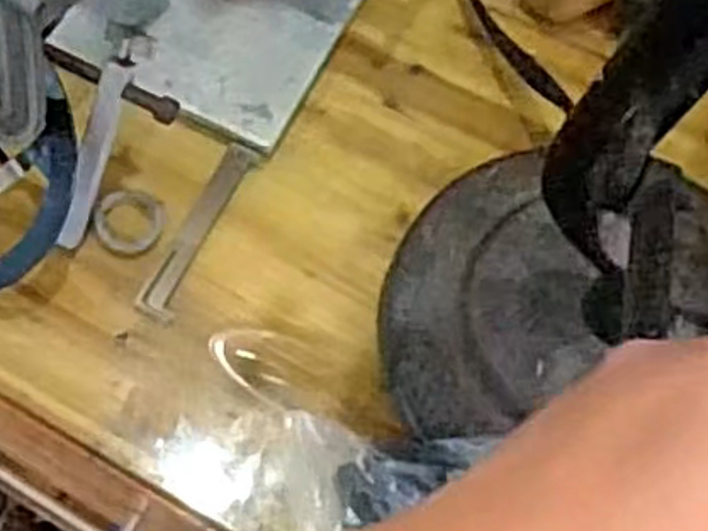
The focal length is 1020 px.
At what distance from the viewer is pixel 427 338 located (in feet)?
2.06

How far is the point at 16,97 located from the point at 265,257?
213mm

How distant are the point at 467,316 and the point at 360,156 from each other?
14.5cm

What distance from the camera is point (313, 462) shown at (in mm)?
603

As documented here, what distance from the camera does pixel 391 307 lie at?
0.65m

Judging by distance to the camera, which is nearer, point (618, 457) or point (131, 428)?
point (618, 457)

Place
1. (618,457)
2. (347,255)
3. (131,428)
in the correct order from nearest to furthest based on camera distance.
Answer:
(618,457), (131,428), (347,255)

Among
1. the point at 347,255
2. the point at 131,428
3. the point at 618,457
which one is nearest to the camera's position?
the point at 618,457

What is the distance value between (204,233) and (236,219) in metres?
0.02

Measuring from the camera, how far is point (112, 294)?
640 mm

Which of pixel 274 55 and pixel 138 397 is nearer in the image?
pixel 138 397

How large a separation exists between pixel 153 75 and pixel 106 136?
0.373 ft

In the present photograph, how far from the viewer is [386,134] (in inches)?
28.43

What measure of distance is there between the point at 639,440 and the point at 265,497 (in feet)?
1.30

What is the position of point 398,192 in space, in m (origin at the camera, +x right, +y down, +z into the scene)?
(0.025, -0.049, 0.704)

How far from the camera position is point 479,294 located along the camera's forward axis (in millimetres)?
633

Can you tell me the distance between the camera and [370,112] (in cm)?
73.0

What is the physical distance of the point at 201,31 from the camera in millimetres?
723

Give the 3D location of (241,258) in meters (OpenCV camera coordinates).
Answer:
(-0.075, -0.004, 0.666)

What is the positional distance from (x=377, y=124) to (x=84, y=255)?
225 millimetres

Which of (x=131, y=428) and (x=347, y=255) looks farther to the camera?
(x=347, y=255)

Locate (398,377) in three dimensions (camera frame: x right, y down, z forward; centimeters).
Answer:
(2.2, 6.5, 62.6)

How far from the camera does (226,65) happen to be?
0.71 meters
